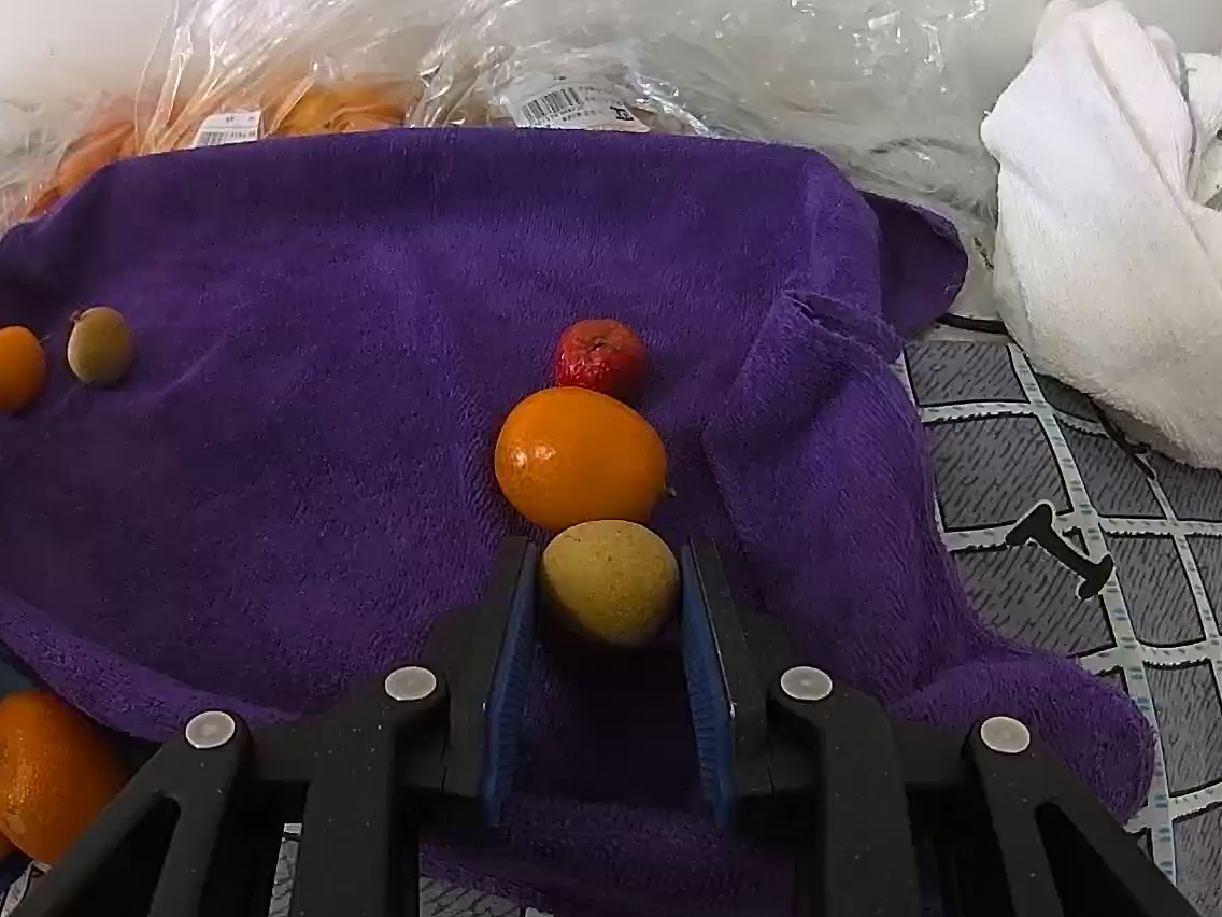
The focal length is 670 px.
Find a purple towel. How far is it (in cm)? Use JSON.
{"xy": [338, 301], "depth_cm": 20.8}
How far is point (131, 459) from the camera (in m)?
0.162
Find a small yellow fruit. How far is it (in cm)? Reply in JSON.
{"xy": [609, 579], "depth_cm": 10.6}
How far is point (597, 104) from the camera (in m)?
0.242
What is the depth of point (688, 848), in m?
0.074
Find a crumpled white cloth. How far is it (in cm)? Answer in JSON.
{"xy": [1145, 238], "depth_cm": 13.7}
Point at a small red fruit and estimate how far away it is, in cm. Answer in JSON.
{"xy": [600, 357], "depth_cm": 16.1}
